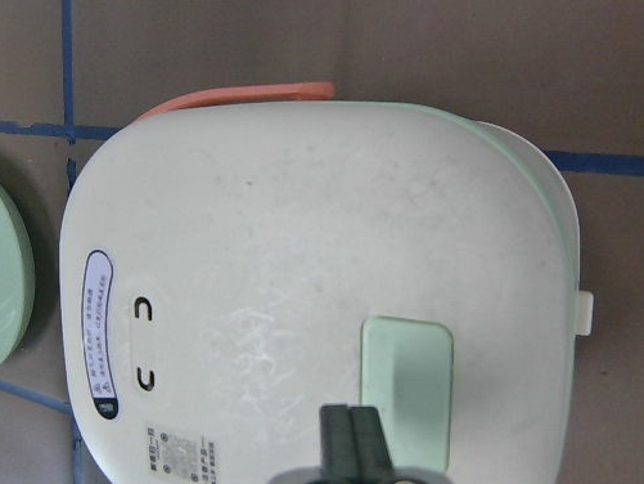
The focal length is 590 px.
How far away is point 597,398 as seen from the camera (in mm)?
322

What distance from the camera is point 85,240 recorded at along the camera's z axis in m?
0.225

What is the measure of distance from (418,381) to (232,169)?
0.090 meters

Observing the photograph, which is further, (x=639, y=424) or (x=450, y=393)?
(x=639, y=424)

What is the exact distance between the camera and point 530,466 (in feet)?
0.601

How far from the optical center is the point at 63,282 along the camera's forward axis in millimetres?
234

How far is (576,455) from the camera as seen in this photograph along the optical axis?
332mm

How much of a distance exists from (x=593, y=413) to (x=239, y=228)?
0.771ft

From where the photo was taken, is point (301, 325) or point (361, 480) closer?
point (361, 480)

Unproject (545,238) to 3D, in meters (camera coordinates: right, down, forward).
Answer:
(0.064, -0.001, 0.171)

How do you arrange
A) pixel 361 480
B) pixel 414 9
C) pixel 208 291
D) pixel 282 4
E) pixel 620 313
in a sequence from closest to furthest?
pixel 361 480, pixel 208 291, pixel 620 313, pixel 414 9, pixel 282 4

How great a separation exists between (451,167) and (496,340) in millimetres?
52

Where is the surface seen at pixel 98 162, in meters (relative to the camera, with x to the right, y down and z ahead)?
(-0.085, -0.030, 0.222)

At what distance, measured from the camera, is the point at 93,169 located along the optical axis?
0.223 meters

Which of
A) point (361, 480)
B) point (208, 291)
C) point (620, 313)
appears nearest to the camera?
point (361, 480)

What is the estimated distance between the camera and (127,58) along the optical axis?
42.7cm

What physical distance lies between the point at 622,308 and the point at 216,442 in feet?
0.715

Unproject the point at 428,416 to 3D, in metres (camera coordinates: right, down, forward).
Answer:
(0.032, 0.052, 0.182)

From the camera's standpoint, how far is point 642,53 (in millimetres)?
287

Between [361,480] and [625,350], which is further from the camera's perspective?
[625,350]

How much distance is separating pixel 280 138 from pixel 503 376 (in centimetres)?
10.0

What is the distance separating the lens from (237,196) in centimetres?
19.8

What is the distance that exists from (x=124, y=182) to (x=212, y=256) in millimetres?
47
